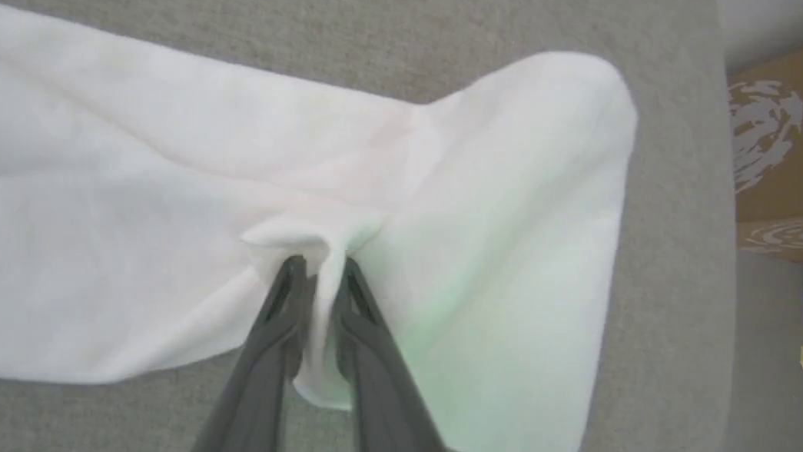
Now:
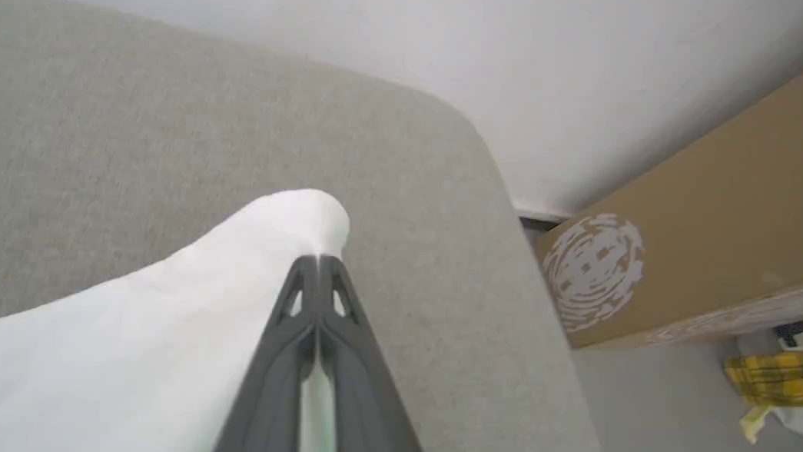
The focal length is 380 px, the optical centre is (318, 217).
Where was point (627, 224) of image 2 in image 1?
[792, 96]
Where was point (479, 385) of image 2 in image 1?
[652, 139]
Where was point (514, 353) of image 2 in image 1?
[694, 126]
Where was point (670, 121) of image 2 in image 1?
out of view
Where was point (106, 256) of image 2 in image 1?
out of view
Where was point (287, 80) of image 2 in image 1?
out of view
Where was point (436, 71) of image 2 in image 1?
out of view
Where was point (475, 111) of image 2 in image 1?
out of view
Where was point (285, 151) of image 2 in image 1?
out of view
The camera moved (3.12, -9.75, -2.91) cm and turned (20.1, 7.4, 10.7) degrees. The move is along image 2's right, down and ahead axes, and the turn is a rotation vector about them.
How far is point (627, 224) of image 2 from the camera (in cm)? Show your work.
Match in image 1: (792, 96)
Lens distortion: too large to triangulate
Depth by eye ~ 62.2 cm
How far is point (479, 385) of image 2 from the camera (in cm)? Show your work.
Match in image 1: (652, 139)
Lens distortion: too large to triangulate
Depth by eye ~ 22.3 cm
